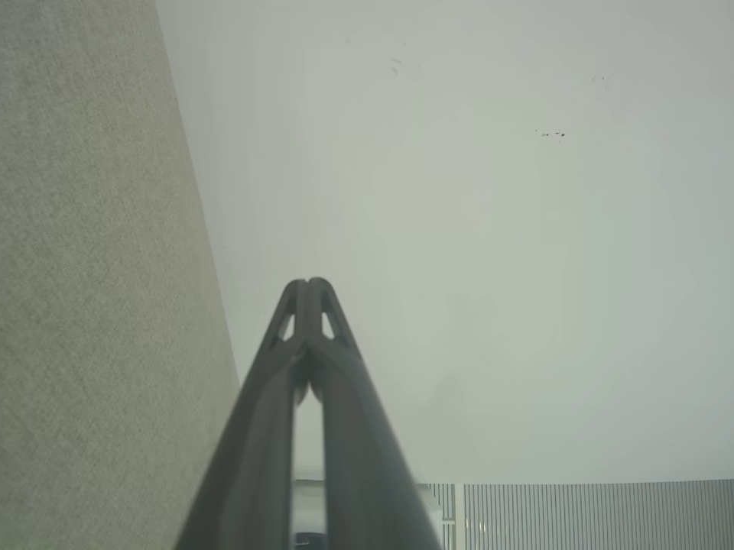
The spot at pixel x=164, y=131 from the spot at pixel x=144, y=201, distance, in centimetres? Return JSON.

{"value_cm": 6.7}

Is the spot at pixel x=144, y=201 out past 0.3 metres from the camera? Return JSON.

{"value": false}

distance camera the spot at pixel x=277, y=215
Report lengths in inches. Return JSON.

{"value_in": 25.3}

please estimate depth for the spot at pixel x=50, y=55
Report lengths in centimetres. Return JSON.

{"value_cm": 15.5}

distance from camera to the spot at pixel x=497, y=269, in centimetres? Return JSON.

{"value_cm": 68.9}

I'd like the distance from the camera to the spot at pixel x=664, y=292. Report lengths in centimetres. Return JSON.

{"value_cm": 72.6}

